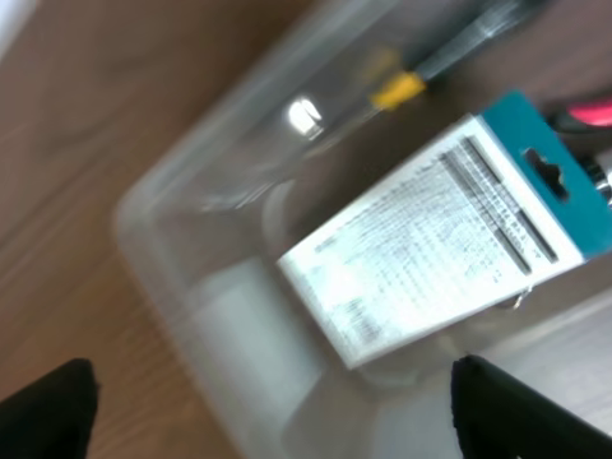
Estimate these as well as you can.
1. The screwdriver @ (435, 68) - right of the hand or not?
Yes.
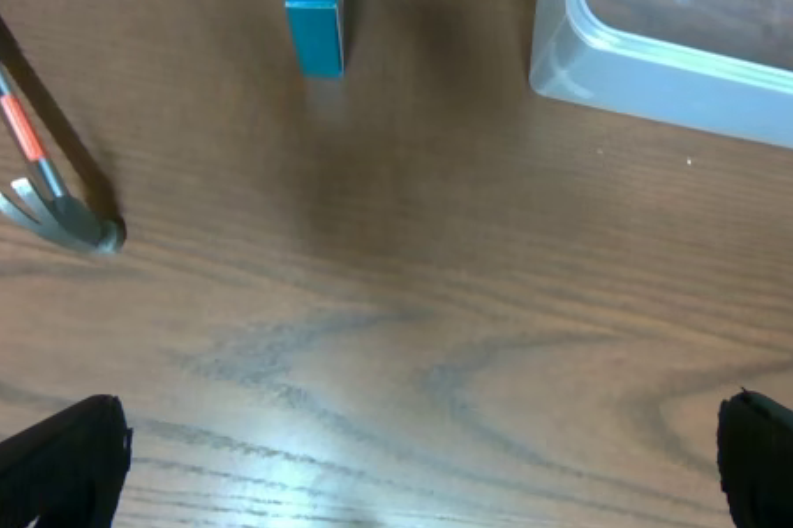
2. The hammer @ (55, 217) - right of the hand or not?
No.
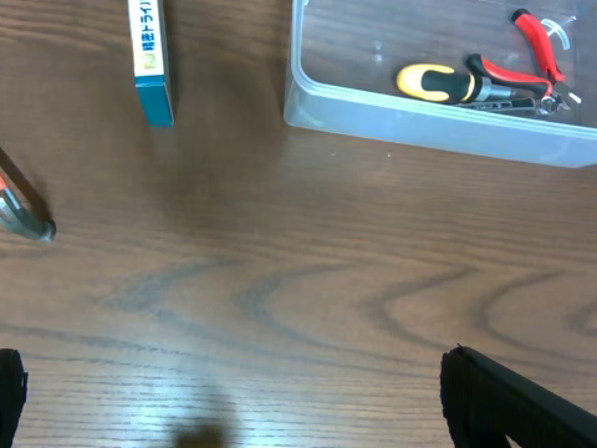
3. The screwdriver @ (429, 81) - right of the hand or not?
Yes.
